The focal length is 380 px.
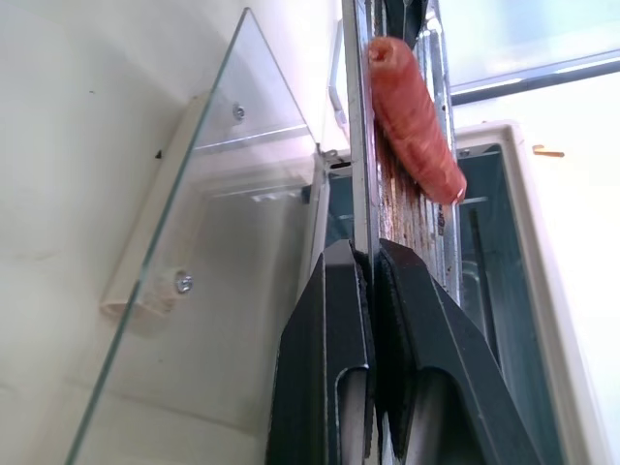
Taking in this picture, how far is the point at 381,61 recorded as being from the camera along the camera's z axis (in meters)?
0.101

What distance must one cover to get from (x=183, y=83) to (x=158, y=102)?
2.8 cm

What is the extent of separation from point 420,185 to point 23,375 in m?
0.159

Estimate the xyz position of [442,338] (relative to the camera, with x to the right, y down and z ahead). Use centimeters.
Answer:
(2.2, 1.7, 6.1)

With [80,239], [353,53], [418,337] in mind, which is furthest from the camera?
[80,239]

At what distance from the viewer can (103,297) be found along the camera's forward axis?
16.3cm

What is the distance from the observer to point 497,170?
0.259 meters

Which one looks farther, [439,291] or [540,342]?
[540,342]

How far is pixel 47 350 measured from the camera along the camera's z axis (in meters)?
0.139

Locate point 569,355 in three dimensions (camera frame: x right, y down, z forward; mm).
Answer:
(128, 60, 183)

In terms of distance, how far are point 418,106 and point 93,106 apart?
14.3 cm

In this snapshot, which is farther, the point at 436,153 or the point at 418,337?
the point at 436,153

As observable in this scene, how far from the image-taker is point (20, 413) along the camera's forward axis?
0.423 feet

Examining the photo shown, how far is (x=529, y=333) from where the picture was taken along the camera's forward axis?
0.665 feet

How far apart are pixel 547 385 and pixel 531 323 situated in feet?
0.104

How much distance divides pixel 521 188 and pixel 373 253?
0.197 meters

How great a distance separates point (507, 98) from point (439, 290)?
0.965 meters

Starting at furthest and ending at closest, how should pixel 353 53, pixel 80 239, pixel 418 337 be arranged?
pixel 80 239
pixel 353 53
pixel 418 337

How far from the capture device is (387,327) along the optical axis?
0.227 ft

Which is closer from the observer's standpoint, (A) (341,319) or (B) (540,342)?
(A) (341,319)

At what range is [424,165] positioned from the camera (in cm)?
13.4

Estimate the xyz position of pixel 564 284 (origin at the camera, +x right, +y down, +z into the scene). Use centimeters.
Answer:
(13.7, 2.7, 19.9)

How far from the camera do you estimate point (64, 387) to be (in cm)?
14.3
